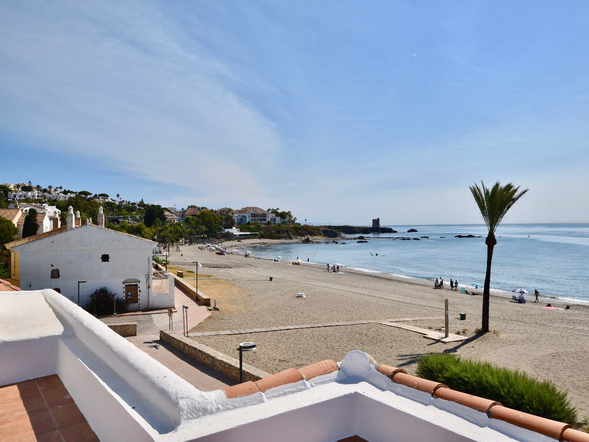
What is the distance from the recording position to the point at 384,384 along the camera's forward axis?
274 cm

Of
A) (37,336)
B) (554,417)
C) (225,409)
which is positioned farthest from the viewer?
(554,417)

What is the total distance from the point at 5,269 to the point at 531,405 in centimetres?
2265

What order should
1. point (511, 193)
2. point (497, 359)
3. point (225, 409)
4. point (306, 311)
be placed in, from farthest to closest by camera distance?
point (306, 311), point (511, 193), point (497, 359), point (225, 409)

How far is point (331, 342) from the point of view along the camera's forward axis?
16113 mm

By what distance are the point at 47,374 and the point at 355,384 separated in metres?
3.16

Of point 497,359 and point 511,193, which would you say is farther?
point 511,193

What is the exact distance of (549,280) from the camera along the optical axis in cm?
4607

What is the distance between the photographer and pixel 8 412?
319cm

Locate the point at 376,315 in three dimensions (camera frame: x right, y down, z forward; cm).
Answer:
(494, 566, 2309)

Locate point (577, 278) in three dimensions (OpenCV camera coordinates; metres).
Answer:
(34.70, 7.05, 46.44)

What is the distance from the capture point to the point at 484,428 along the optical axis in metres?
2.19

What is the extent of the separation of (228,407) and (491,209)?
18047 millimetres

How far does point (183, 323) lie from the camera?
17794 mm

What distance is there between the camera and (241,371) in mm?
8695

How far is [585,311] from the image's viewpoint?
28.4 metres

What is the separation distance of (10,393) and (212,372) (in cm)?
745

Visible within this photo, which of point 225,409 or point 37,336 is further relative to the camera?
point 37,336

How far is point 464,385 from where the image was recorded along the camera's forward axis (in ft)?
28.7

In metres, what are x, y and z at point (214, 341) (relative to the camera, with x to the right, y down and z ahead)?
(-3.09, 4.70, 15.10)

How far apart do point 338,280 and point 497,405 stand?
41.0 metres

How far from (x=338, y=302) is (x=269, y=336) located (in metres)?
11.6
